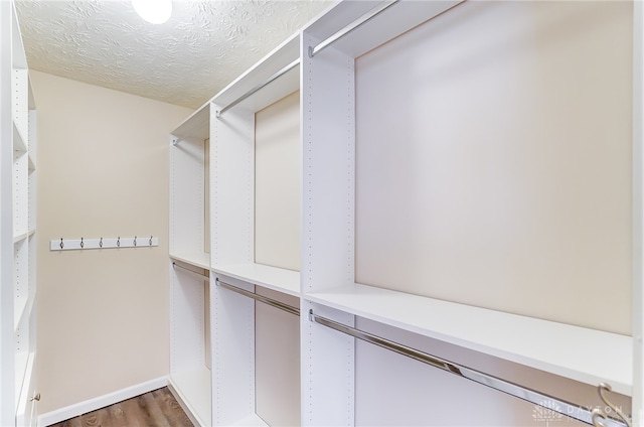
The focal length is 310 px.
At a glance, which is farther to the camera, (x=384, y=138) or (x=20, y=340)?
(x=20, y=340)

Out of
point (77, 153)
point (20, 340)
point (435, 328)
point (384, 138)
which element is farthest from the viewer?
point (77, 153)

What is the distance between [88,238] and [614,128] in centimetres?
304

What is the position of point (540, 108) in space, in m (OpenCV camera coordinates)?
(0.62, -0.30, 0.89)

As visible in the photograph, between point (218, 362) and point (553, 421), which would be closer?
point (553, 421)

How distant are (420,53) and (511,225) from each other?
71 cm

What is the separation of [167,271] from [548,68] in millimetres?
2918

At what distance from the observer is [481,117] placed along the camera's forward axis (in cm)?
102

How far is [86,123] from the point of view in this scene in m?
2.41

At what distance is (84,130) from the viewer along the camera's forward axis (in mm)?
2396

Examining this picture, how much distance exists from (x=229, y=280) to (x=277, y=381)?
27.6 inches

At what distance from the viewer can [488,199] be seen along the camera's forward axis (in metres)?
1.00

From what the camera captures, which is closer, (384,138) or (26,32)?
(384,138)

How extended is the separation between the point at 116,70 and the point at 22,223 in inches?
46.6

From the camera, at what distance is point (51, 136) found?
7.45 feet

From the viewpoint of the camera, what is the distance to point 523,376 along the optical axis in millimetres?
910

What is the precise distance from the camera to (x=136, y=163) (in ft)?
8.62

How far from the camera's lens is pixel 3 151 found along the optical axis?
0.93m

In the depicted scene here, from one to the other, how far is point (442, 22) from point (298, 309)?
1308mm

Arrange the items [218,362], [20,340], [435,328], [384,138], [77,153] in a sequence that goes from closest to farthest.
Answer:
[435,328] < [384,138] < [20,340] < [218,362] < [77,153]

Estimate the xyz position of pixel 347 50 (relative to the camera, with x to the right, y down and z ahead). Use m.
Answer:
(0.11, -0.70, 1.35)

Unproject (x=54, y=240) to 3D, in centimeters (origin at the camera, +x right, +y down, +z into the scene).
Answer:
(-195, 19, 228)

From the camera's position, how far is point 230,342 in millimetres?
2072
